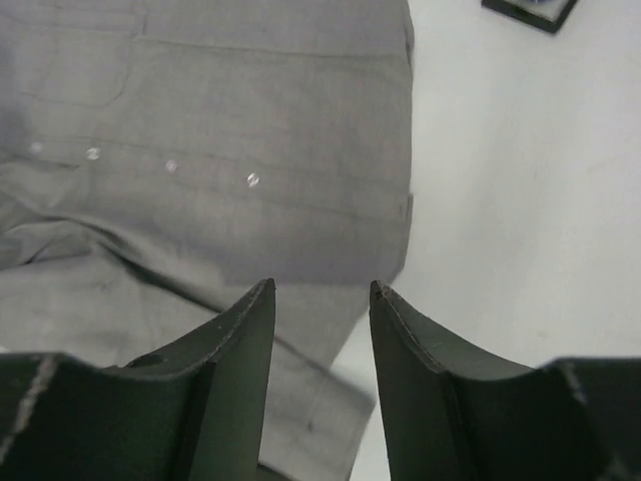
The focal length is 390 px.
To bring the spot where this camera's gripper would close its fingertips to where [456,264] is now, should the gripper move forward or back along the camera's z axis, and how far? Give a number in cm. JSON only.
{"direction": "forward", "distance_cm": 16.5}

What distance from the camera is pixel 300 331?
0.33 m

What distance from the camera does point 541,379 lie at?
0.04 m

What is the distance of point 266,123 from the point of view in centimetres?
36.7

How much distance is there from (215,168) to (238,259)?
9.3cm

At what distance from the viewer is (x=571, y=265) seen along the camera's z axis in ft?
0.97

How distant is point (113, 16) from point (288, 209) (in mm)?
299

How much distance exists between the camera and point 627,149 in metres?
0.30

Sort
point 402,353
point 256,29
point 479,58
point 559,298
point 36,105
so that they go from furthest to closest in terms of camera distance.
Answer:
point 36,105, point 256,29, point 479,58, point 559,298, point 402,353

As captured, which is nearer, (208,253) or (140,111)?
(208,253)

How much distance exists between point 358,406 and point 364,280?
0.10m

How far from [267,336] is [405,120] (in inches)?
10.25

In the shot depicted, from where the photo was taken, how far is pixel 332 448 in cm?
30.6

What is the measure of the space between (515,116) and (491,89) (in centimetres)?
3.0

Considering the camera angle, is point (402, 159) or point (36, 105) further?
point (36, 105)

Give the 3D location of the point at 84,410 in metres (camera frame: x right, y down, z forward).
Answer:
(-0.024, 0.016, 0.038)

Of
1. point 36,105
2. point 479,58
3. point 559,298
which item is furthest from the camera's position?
point 36,105

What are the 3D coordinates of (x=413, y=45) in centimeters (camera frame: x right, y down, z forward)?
(7.7, -17.3, 34.1)

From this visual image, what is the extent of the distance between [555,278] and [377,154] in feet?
0.56

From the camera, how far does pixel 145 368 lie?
2.71 inches

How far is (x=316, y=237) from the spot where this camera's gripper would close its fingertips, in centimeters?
18.8

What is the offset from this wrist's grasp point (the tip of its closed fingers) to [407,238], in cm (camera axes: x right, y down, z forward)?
(6.9, -2.0, 17.5)

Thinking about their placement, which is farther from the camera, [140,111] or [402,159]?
[140,111]

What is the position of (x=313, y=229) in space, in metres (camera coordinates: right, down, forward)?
(-0.010, -0.011, 0.339)

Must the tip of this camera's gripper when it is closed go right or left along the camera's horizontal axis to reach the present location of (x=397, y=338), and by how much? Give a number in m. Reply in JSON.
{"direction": "right", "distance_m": 0.018}

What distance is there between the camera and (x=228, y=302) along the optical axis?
1.120 feet

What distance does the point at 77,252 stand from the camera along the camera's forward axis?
393 mm
